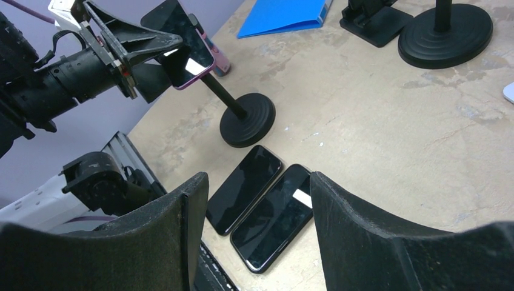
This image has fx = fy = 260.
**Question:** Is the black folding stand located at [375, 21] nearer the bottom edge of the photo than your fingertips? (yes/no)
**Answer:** No.

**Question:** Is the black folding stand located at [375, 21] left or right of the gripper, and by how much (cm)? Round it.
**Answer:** right by 20

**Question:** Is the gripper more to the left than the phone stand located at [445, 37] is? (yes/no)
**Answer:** Yes.

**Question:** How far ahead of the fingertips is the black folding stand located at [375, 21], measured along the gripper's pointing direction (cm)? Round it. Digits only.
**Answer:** 37

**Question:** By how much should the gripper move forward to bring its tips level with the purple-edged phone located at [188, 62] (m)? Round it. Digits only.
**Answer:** 0.24

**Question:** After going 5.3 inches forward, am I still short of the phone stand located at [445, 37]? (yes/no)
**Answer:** Yes.

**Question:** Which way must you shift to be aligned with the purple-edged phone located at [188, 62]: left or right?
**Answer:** left

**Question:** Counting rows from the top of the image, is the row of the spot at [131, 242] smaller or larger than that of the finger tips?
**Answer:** Larger.

